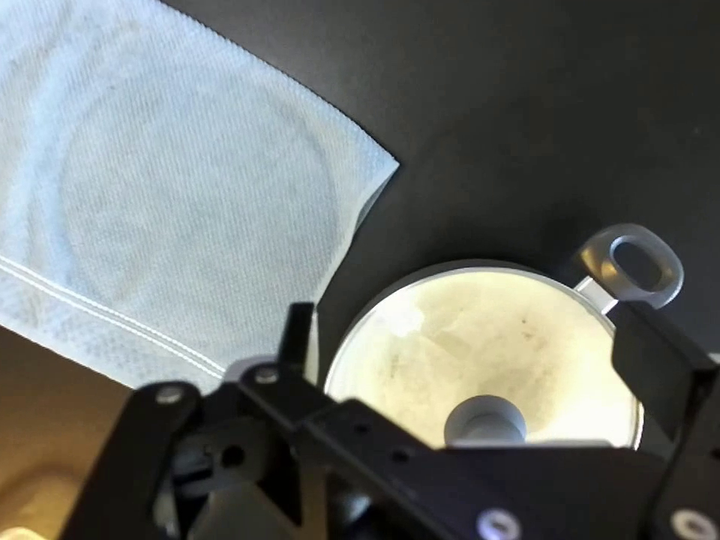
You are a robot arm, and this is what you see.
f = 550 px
Prompt: From where this photo was taken, how far away is the spot at pixel 604,160?
Response: 484 millimeters

Prompt: Depth of the spot at pixel 9,451 minus depth of the spot at pixel 586,454?
Response: 482 millimeters

Prompt: camera to the spot at pixel 106,38 distance pls
Response: 480 millimeters

Prompt: Estimate the camera's range to the spot at pixel 342,124.
Response: 486 millimeters

Prompt: How far does the camera sit from the spot at pixel 431,307?
Response: 513 millimeters

Prompt: Need depth of the spot at pixel 665,289 from the camera.
Response: 429 millimeters

